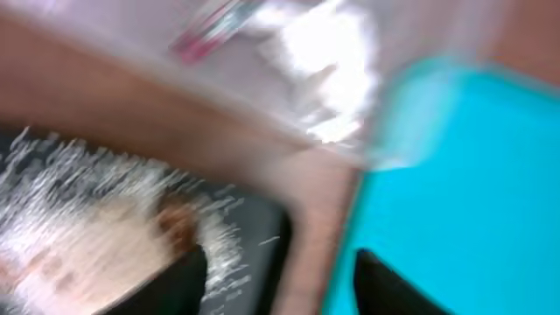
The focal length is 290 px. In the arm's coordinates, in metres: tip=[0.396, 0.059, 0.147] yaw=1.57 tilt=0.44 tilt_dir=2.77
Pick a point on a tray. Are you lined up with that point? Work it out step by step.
Tray: at (254, 245)
Spot straight below the gripper: (250, 189)
Error right in the picture ≈ 0.004 m
Error up in the picture ≈ -0.050 m
Picture right, in the arm's axes = (cos(yaw), sin(yaw)) = (cos(1.57), sin(1.57)) = (0.001, 1.000)
Picture up, in the arm's axes = (-sin(yaw), cos(yaw)) = (-1.000, 0.001)
Move = error right × picture right + error up × picture up = 0.004 × (0.001, 1.000) + (-0.050) × (-1.000, 0.001) = (0.050, 0.004) m
New position = tip + move = (0.396, 0.059) + (0.050, 0.004) = (0.446, 0.063) m
Distance to move = √(0.050² + 0.004²) = 0.050 m
Lined up (within 0.02 m)? 0.050 ≥ 0.02, so no
